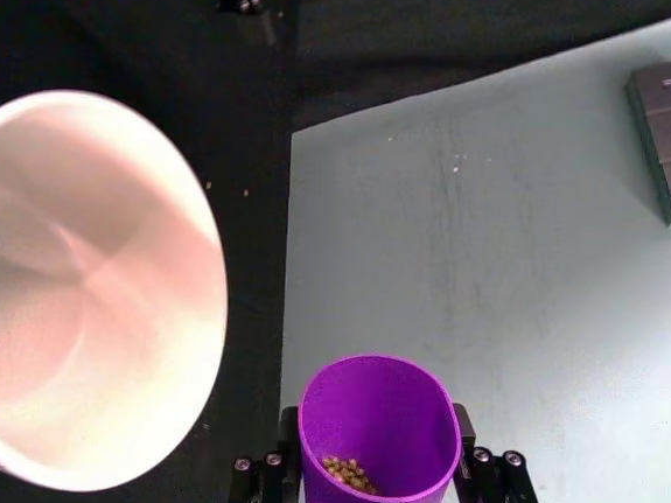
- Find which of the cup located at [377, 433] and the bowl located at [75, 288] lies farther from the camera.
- the bowl
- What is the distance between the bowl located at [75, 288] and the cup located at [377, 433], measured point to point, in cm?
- approximately 15.7cm
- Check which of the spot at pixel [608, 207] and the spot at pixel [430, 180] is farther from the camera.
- the spot at pixel [430, 180]
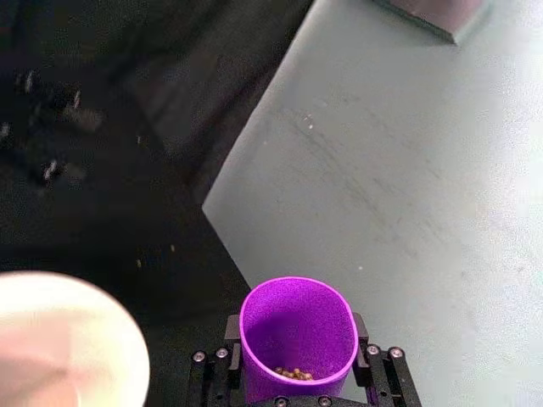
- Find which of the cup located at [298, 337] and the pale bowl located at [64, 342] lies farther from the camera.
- the pale bowl
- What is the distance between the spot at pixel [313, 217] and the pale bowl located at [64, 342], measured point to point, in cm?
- approximately 58.6cm
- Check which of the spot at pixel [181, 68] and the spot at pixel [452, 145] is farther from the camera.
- the spot at pixel [181, 68]
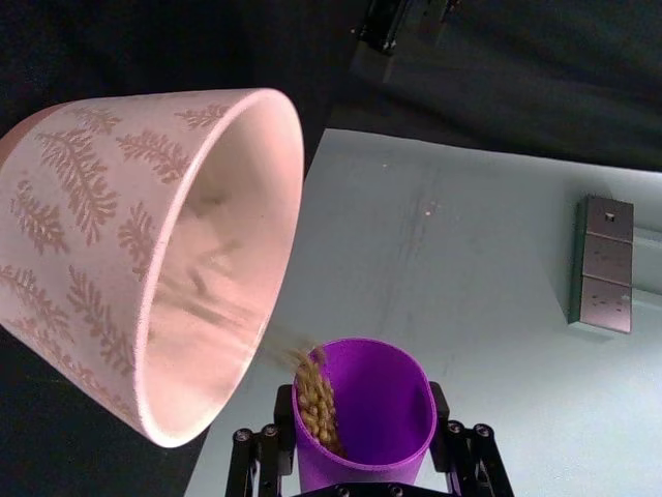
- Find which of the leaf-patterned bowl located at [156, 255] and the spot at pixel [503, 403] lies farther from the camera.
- the spot at pixel [503, 403]
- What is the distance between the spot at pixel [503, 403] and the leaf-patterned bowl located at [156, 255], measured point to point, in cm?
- approximately 72.7cm
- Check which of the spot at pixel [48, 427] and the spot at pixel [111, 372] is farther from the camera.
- the spot at pixel [48, 427]
